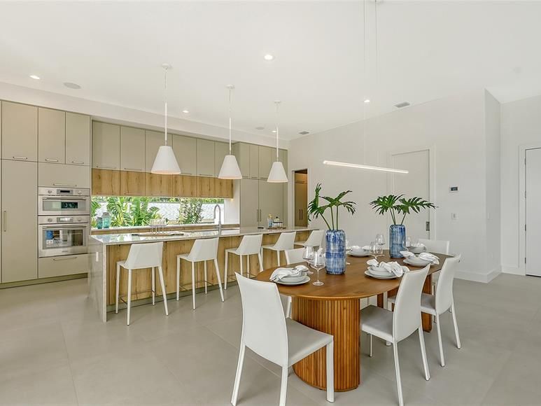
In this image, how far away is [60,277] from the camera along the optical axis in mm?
4926

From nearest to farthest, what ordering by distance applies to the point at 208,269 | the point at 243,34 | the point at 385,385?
the point at 385,385, the point at 243,34, the point at 208,269

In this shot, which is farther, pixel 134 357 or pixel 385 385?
pixel 134 357

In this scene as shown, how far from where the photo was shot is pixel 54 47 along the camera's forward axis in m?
3.43

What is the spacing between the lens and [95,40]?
128 inches

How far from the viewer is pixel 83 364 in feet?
7.78

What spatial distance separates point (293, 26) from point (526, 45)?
2708mm

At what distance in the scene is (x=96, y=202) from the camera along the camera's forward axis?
5839 mm

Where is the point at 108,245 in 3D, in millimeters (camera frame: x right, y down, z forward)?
(-1856, 488, 3452)

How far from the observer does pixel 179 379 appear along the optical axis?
7.02 ft

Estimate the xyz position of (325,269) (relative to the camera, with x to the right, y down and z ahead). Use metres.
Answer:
(0.46, 0.55, 2.42)

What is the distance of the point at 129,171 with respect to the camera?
5.86 metres

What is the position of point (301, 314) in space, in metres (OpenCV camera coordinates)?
(0.23, 0.82, 2.16)

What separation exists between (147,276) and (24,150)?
287 cm

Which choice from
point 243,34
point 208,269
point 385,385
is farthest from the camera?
point 208,269

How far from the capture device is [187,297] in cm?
408

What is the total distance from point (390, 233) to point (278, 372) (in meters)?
1.73

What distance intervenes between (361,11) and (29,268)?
5.65 meters

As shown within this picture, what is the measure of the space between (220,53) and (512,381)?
161 inches

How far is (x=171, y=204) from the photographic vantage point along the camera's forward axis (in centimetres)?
673

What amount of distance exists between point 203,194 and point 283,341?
5543mm

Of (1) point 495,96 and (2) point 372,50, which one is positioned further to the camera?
(1) point 495,96

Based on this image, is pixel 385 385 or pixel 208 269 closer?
pixel 385 385
